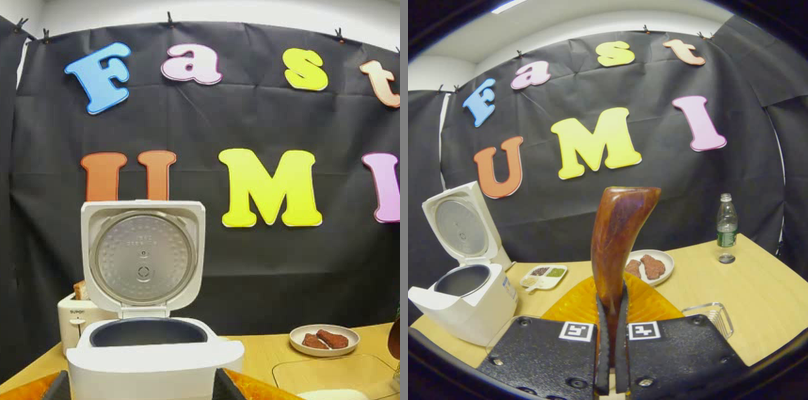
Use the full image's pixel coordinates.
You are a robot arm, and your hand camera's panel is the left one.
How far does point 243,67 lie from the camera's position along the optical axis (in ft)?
3.532

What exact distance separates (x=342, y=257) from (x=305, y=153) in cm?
43.1

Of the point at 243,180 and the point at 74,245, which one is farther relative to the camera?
the point at 243,180

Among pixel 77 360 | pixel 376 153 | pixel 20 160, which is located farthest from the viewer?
pixel 376 153

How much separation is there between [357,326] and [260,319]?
15.57 inches

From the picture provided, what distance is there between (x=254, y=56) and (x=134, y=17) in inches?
22.10

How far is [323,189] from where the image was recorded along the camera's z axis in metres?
1.001

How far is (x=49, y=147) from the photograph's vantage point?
0.941 m

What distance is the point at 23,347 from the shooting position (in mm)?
767

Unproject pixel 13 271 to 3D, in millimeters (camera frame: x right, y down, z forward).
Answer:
(-604, 251, 814)

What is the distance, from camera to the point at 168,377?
0.854 ft

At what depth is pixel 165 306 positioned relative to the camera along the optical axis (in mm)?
537

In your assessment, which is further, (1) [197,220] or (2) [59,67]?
(2) [59,67]

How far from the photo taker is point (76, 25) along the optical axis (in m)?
1.065

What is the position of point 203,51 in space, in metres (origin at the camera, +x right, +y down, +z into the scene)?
(0.041, -0.685, 1.078)

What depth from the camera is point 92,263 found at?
50.5 centimetres

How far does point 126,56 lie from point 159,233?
2.994ft
